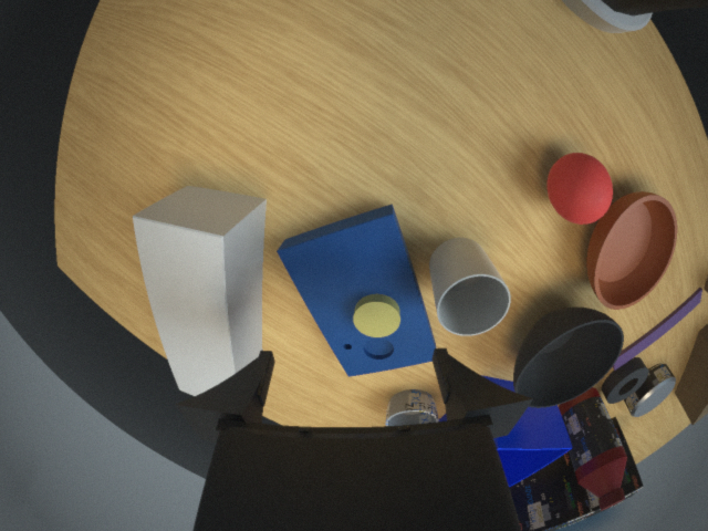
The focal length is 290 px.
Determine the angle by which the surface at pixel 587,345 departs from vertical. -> 35 deg
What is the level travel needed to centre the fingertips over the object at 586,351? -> 17 centimeters
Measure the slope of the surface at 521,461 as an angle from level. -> 90 deg
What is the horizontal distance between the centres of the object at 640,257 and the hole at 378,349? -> 21 centimeters
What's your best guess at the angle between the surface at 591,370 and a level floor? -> 72 deg
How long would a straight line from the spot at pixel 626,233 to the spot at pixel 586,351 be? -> 11 centimeters
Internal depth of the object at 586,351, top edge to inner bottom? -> 4 centimeters
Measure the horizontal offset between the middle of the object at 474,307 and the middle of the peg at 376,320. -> 6 centimeters
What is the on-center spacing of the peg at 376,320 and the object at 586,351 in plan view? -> 16 centimeters
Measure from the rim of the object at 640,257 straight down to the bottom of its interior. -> 2 centimeters
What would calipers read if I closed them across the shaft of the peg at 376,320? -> 3 centimeters
